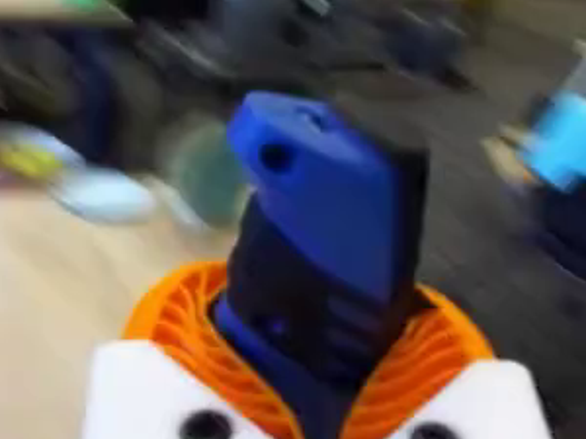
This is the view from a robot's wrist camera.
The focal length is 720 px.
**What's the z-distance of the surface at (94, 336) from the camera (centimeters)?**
70.5

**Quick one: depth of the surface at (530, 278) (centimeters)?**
285.5

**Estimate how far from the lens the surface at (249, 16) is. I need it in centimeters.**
421.8

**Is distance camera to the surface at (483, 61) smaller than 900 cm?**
yes

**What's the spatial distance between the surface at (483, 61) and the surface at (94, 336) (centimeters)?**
605.2

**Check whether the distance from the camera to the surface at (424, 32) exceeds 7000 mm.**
no

